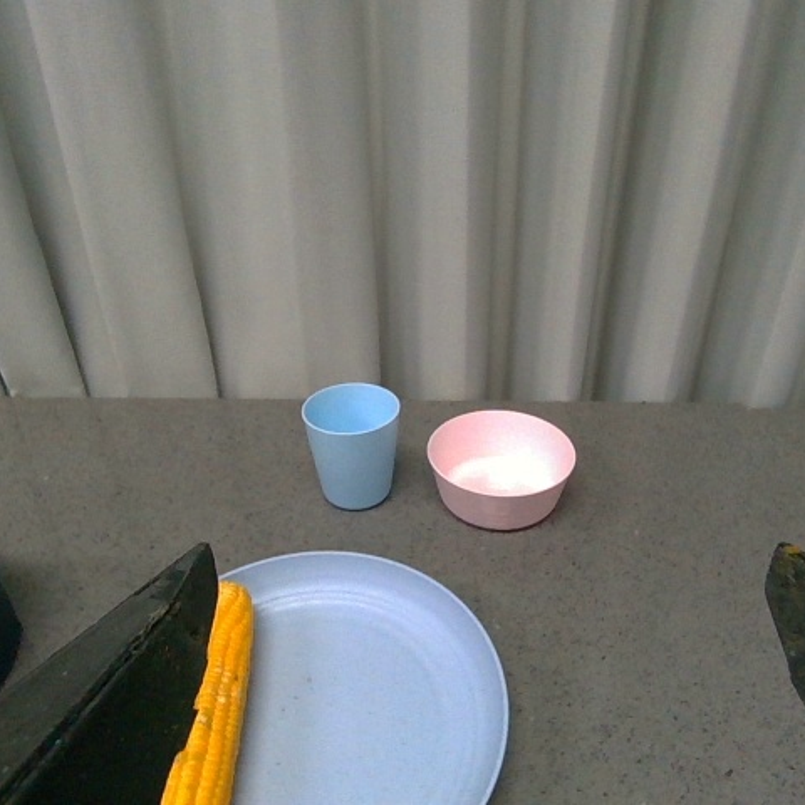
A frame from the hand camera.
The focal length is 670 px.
Question: Across the image, toward the corn near (205,767), which way does the plate near (376,691) need to go? Left or right? Return JSON.
Answer: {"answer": "left"}

Question: Advancing 7 cm: do the gripper fingertips pass the plate near (376,691)? Return JSON.
Answer: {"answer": false}

